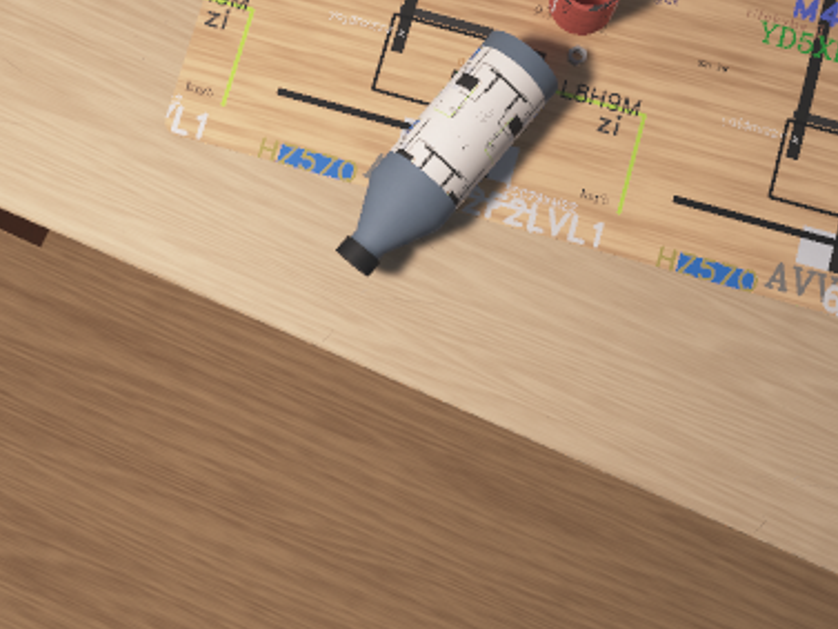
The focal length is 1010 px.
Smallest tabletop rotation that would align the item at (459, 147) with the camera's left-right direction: 50°
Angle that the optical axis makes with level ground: 84°
